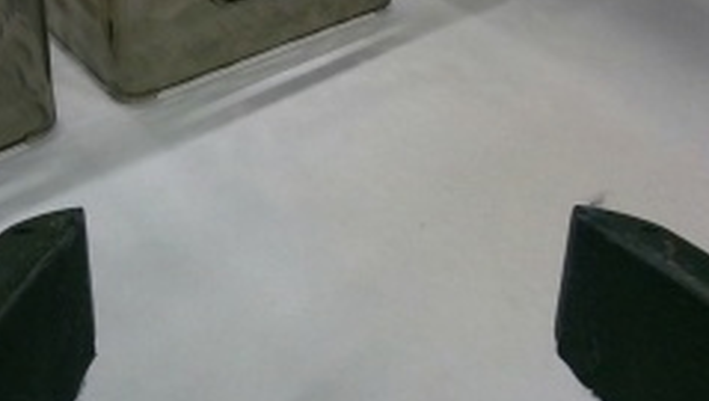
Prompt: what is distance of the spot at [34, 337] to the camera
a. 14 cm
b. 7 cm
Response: b

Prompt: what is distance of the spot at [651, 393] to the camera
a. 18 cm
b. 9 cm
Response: b

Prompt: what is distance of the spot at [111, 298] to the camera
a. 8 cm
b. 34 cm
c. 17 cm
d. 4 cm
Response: c

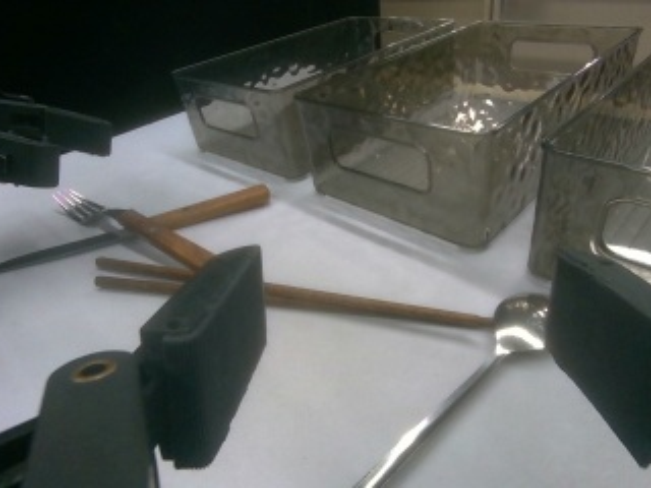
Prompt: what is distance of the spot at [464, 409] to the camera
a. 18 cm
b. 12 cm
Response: a

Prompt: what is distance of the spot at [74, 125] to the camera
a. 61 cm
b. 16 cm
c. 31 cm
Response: c

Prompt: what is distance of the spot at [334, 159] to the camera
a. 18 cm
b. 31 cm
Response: b

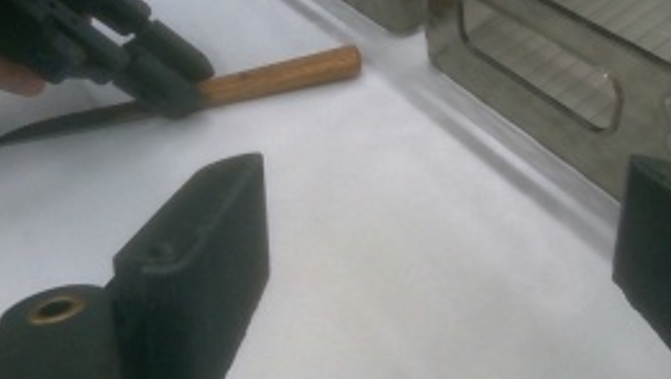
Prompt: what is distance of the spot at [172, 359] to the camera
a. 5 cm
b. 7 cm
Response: b

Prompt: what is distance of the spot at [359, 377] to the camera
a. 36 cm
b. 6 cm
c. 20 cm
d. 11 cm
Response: c

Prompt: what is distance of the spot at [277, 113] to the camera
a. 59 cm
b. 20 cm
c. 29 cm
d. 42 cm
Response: c

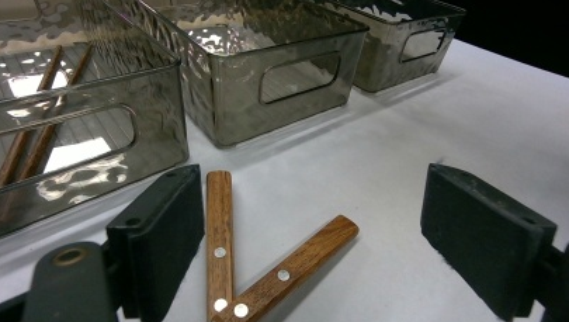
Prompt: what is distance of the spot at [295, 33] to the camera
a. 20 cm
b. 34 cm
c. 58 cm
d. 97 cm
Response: b

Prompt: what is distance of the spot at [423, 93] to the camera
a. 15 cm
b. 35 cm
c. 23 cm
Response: b

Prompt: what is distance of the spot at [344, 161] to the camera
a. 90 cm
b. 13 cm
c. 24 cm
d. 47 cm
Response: c

